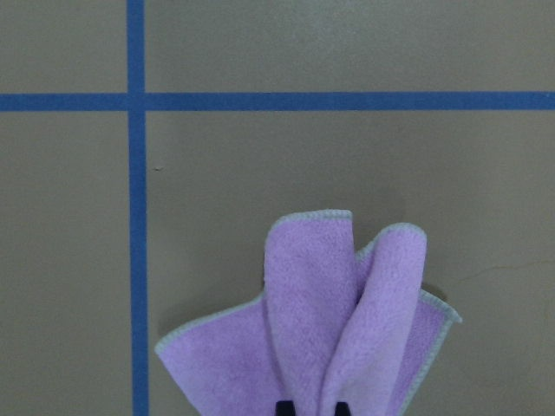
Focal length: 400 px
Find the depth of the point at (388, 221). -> ~23 centimetres
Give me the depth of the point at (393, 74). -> ~22 centimetres
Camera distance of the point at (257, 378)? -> ~21 centimetres
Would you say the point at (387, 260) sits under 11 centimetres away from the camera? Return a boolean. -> false
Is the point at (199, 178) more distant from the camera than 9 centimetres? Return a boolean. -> true
